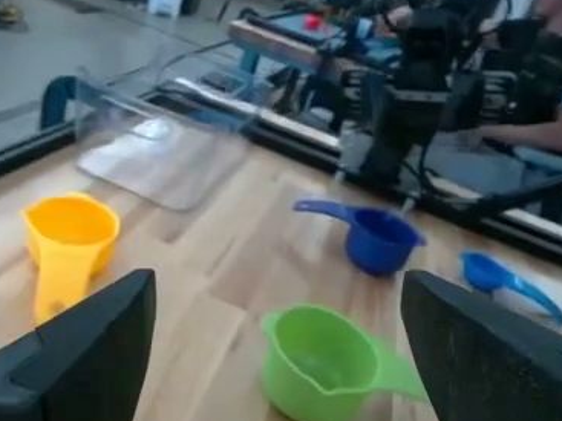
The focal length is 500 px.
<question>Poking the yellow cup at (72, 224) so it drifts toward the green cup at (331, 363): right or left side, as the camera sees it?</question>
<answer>left</answer>
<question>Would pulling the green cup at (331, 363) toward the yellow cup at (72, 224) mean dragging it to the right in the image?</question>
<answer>no</answer>
